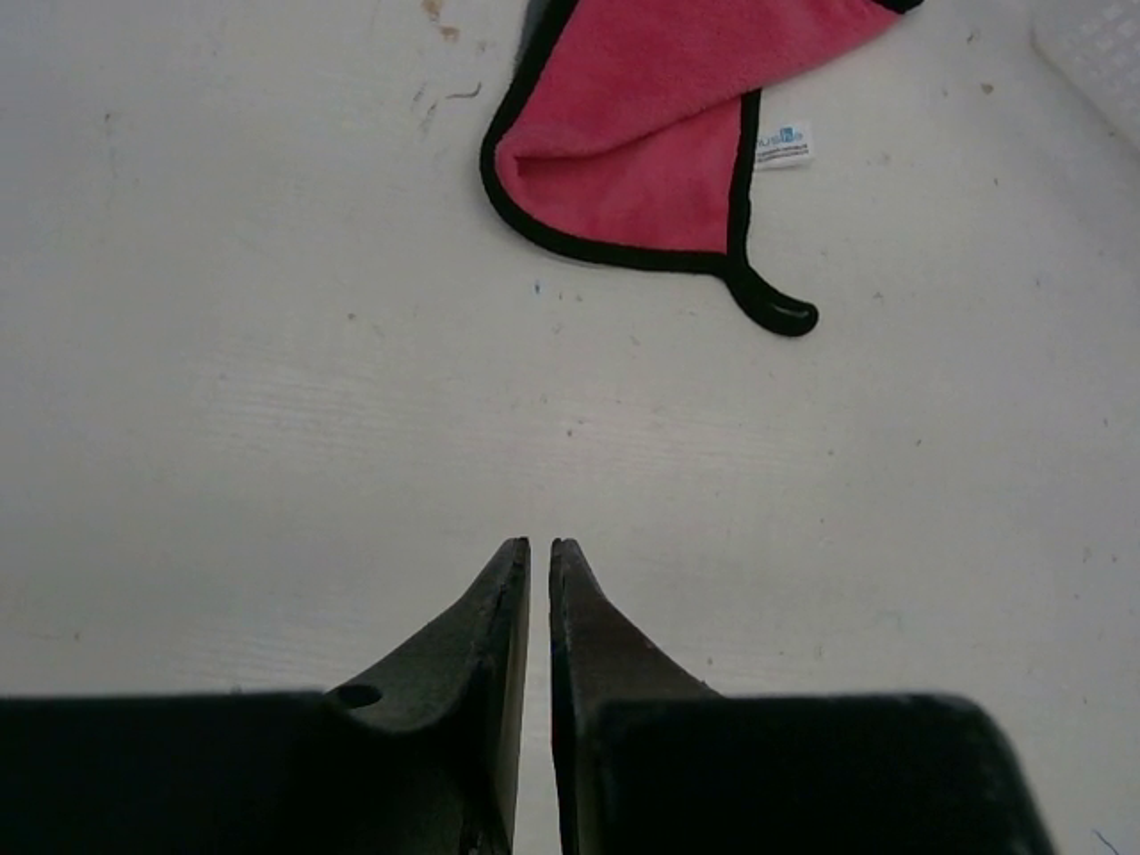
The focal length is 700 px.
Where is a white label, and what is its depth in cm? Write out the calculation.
Position in the image: (781, 146)
Edges: (755, 149), (812, 142)
Apparent span = sqrt((812 - 755)^2 + (149 - 142)^2) = 57 px
Real span: about 2.6 cm
Distance = focal length * real span / apparent span = 700 * 2.6 / 57 = 31.9 cm
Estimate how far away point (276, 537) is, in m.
0.27
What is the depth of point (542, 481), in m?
0.29
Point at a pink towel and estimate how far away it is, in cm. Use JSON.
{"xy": [618, 146], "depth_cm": 30.0}
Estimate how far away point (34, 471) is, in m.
0.26
